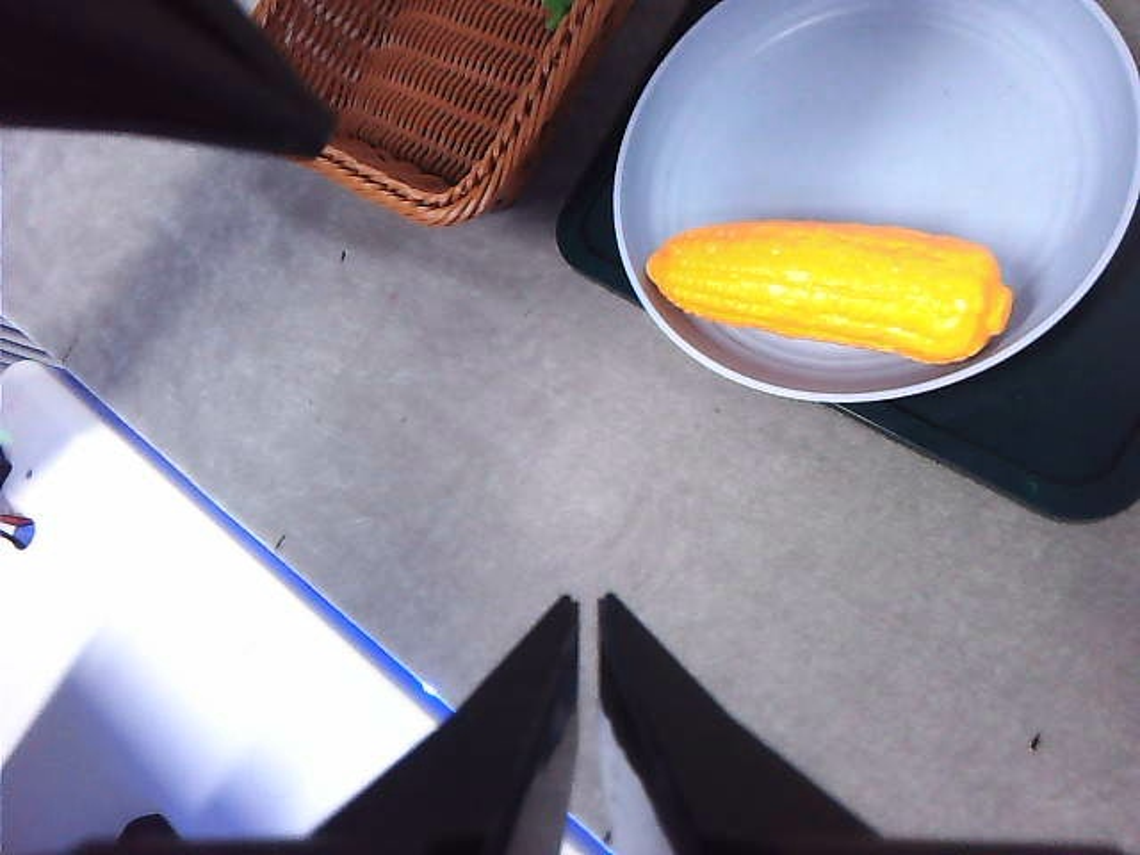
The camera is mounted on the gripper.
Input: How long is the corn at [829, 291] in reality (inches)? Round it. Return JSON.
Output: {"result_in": 5}
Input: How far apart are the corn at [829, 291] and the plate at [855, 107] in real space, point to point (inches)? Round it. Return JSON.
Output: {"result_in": 4}
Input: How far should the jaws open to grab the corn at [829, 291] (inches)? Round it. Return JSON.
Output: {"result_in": 2}
